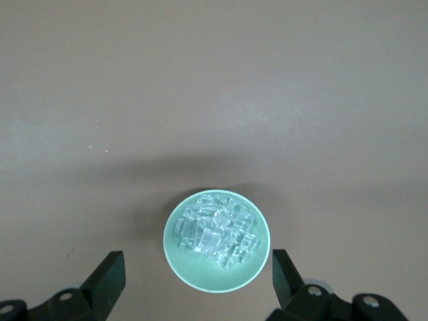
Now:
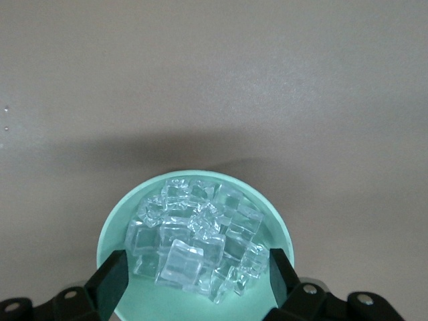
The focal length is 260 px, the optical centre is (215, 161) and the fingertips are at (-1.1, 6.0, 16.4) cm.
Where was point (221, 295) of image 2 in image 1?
[229, 265]
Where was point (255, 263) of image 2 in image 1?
[250, 244]
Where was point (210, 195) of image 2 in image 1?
[224, 204]
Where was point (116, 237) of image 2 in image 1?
[171, 227]
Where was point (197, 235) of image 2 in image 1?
[217, 225]
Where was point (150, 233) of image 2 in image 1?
[190, 224]
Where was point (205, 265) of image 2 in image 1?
[221, 244]
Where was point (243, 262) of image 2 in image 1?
[242, 243]
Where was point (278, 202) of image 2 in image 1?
[264, 209]
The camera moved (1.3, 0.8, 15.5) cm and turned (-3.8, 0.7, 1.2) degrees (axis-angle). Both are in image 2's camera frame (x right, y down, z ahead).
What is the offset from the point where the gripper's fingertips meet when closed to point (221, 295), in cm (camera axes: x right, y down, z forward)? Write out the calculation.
Match in image 1: (229, 265)
Lens distortion: small
Without the rotation = (229, 265) rotated by (3.8, -0.7, -1.2) degrees = (227, 245)
Shift in y = 245 - 295 = -50 px
Pixels from centre = 245 - 161 = 84 px
Depth = (focal length × move down - pixels from centre × move ahead) / shift = (260 × 0.8 - 84 × 15.5) / (-50) = (208 - 1302) / (-50) = -1094 / (-50) = 21.9 cm
Right of the camera ≈ 0.5 cm
Down from the camera ≈ 11.5 cm
From the fingertips = (right, down, depth) - fingertips = (0.5, 11.5, 21.9) - (-1.1, 6.0, 16.4) = (1.6, 5.5, 5.5) cm
Would the fingertips close on that exact spot? no
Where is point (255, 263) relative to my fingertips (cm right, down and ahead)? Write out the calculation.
Match in image 1: (250, 244)
Lens distortion: small
Without the rotation = (250, 244) rotated by (3.8, -0.7, -1.2) degrees = (248, 225)
Shift in y = 225 - 263 = -38 px
Pixels from centre = 225 - 161 = 64 px
Depth = (focal length × move down - pixels from centre × move ahead) / shift = (260 × 0.8 - 64 × 15.5) / (-38) = (208 - 992) / (-38) = -784 / (-38) = 20.6 cm
Right of the camera = (x - centre x) × depth / focal length = (255 - 215) × 20.6 / 260 = 3.2 cm
Down from the camera = (y - centre y) × depth / focal length = (263 - 161) × 20.6 / 260 = 8.1 cm
From the fingertips = (right, down, depth) - fingertips = (3.2, 8.1, 20.6) - (-1.1, 6.0, 16.4) = (4.3, 2.1, 4.2) cm
Would the fingertips close on that exact spot? no
